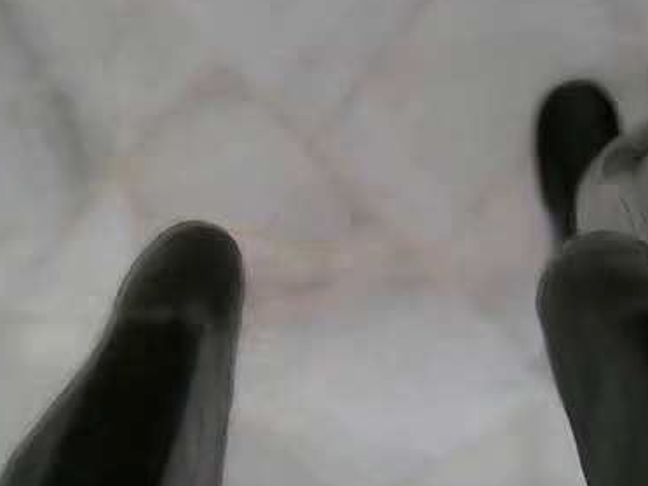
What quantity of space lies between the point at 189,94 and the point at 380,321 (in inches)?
10.12

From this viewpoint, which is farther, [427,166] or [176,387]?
[427,166]

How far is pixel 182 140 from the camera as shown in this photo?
24.20 inches

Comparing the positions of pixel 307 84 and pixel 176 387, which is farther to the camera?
pixel 307 84

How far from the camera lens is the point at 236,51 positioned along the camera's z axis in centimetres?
59.3

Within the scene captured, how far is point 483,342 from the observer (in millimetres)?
616

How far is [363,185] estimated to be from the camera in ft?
1.977

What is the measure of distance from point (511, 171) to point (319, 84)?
175 mm

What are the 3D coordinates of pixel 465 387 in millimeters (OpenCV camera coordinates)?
(128, 130, 626)

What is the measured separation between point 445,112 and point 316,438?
317 millimetres

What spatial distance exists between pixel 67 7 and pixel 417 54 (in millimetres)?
300

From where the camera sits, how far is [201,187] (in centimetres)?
62.1

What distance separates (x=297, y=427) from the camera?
2.152 feet

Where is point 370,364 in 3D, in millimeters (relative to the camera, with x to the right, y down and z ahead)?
(43, 111, 635)

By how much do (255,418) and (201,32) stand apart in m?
0.349

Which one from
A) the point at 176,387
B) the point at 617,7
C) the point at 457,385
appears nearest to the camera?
the point at 176,387

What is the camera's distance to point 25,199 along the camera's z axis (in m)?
0.648

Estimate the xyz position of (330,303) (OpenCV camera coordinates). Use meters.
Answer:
(0.007, 0.055, 0.628)

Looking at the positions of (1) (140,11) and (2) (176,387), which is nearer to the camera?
(2) (176,387)

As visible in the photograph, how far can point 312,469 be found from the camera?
0.663 metres

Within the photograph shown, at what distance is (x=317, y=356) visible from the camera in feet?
2.098

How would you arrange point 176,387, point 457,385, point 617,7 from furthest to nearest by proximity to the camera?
1. point 457,385
2. point 617,7
3. point 176,387

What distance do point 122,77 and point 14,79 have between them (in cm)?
9.9
